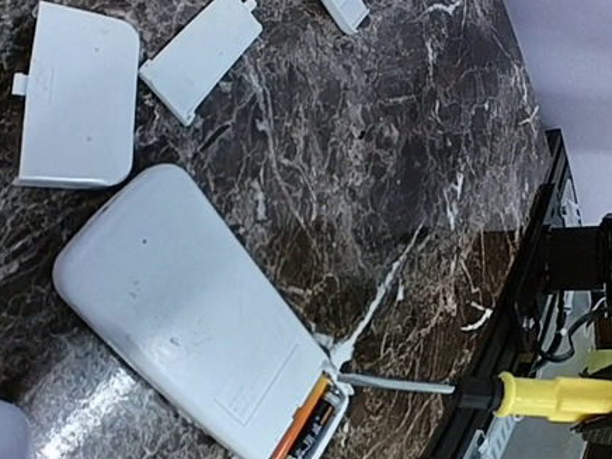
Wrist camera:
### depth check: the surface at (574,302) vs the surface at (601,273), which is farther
surface at (574,302)

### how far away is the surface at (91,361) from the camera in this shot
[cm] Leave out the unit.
13.5

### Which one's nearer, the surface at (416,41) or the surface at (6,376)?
surface at (6,376)

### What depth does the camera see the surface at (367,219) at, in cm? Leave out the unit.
23.9

